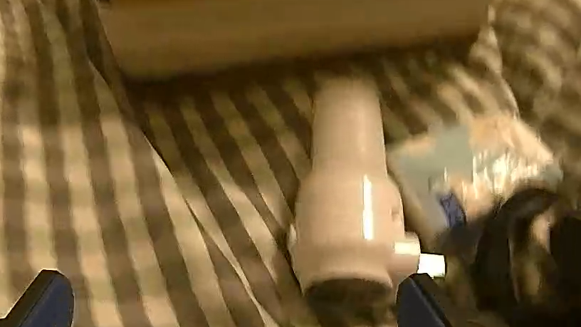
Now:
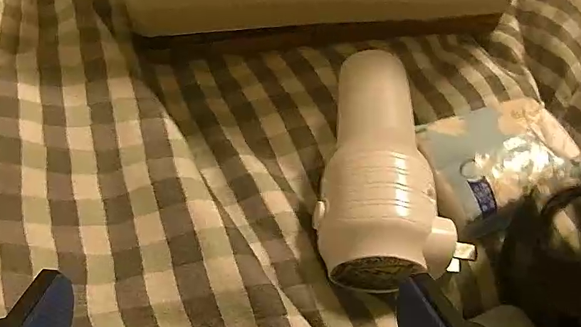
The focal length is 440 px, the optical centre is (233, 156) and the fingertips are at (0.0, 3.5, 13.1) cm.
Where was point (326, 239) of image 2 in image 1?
[299, 260]
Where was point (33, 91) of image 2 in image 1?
[35, 134]
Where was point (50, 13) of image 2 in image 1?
[48, 61]
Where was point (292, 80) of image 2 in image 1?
[272, 111]
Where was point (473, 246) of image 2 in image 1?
[444, 258]
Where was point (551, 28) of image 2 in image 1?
[527, 38]
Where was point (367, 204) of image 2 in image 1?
[336, 227]
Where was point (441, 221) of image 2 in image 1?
[407, 240]
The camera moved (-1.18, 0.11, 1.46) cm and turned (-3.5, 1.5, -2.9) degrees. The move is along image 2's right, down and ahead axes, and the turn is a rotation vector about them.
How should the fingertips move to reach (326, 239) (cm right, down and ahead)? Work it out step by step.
Same point in image 1: (299, 260)
Lens distortion: small
Corrected for the turn = (299, 260) rotated by (3.5, -1.5, 2.9) degrees = (282, 235)
Parallax in x = 282 − 326 = -44 px
Pixels from centre = 282 − 233 = 49 px
Depth = (focal length × move right − pixels from centre × move ahead) / parallax = (440 × (-1.18) − 49 × 1.46) / (-44) = (-519.2 − 71.54) / (-44) = -590.74 / (-44) = 13.4 cm
Right of the camera = (x − centre x) × depth / focal length = (326 − 233) × 13.4 / 440 = 2.8 cm
Down from the camera = (y − centre y) × depth / focal length = (239 − 156) × 13.4 / 440 = 2.5 cm
Offset = (right, down, depth) − fingertips = (2.8, 2.5, 13.4) − (0.0, 3.5, 13.1) = (2.8, -1.0, 0.3) cm
Is that point where the fingertips would close? maybe
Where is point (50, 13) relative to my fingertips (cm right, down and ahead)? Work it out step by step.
Same point in image 1: (48, 61)
Lens distortion: too large to triangulate
Depth ≈ 18.4 cm
Right of the camera ≈ -8.5 cm
Down from the camera ≈ -6.7 cm
Offset = (right, down, depth) − fingertips = (-8.5, -6.7, 18.4) − (0.0, 3.5, 13.1) = (-8.5, -10.2, 5.3) cm
Is that point where the fingertips would close? no
